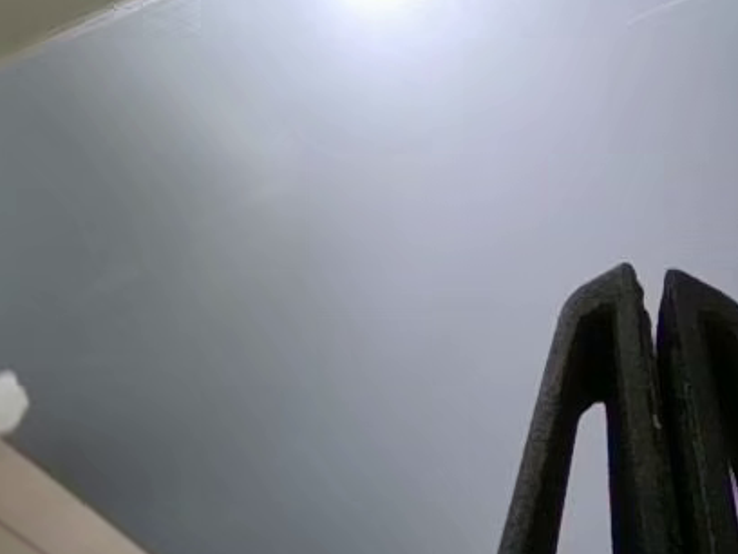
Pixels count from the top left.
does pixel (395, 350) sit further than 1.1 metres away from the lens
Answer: No.
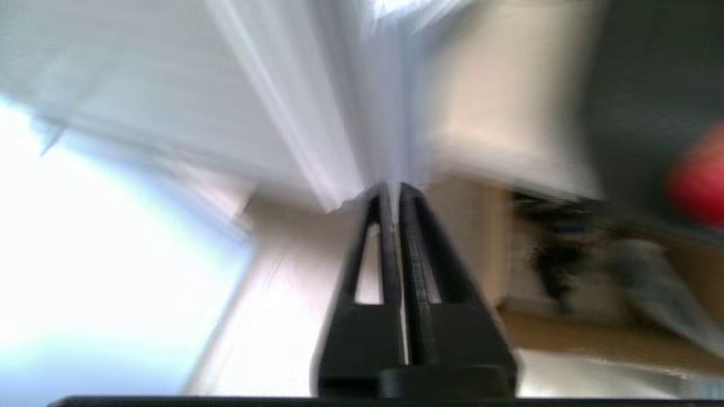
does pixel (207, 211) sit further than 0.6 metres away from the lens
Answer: Yes.
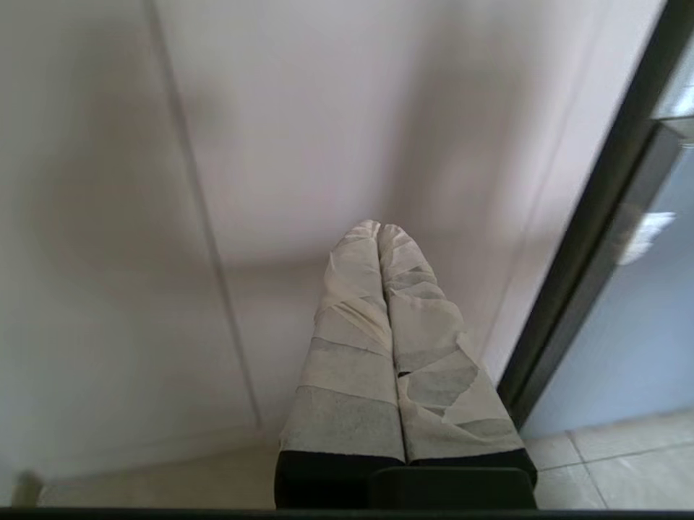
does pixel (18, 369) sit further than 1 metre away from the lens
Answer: No.
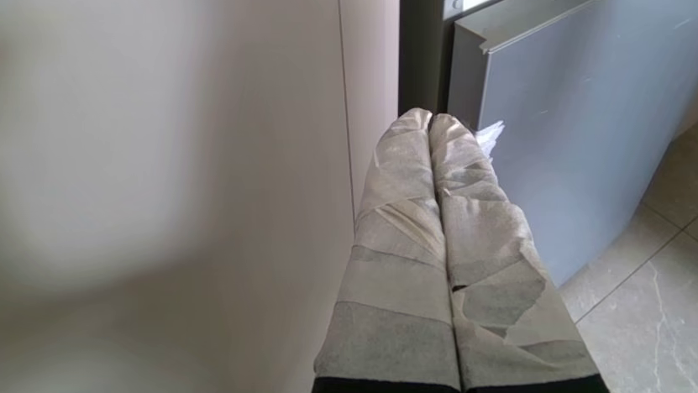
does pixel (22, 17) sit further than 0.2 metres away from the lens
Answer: Yes.
